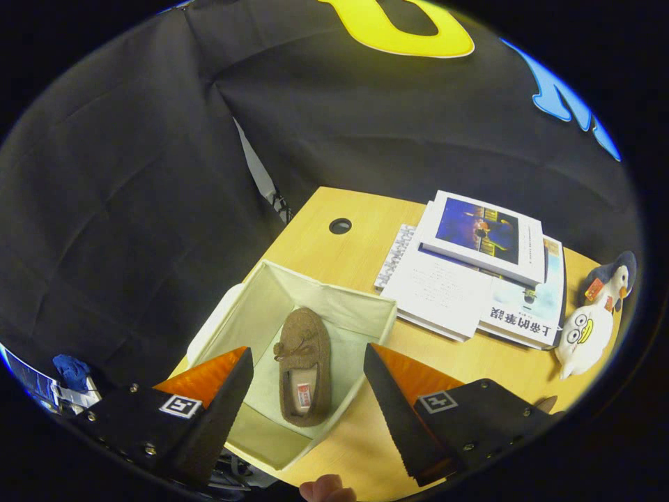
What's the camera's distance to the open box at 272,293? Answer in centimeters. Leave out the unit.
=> 34.0
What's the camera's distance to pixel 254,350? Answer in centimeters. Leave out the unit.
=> 34.7
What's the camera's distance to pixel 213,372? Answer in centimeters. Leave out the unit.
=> 9.2
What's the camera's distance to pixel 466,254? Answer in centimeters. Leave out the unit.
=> 33.3
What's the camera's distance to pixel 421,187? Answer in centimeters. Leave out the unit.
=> 59.0
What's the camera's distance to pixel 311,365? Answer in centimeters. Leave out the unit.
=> 32.9
